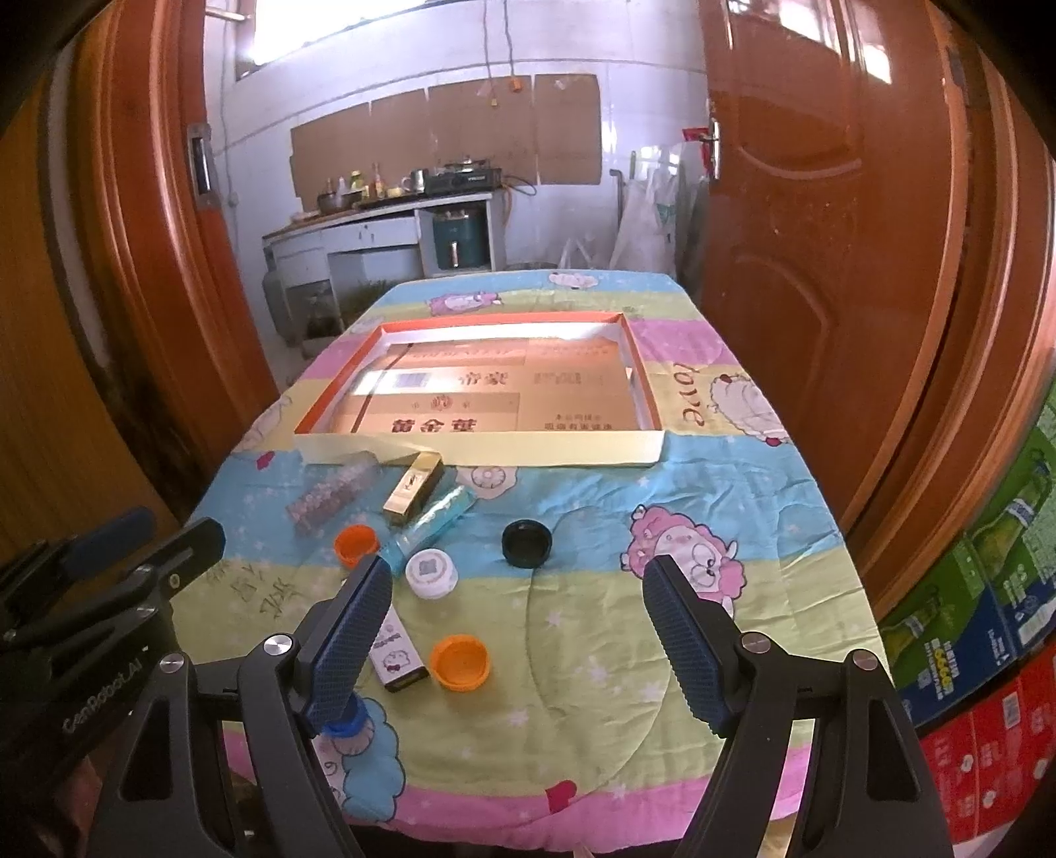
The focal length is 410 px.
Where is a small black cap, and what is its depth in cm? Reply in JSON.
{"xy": [526, 540], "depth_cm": 24.1}
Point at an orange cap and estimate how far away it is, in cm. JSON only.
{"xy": [460, 662], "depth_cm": 18.9}
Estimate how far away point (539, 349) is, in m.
0.44
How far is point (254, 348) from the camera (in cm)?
38.0
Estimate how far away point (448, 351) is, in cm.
45.9
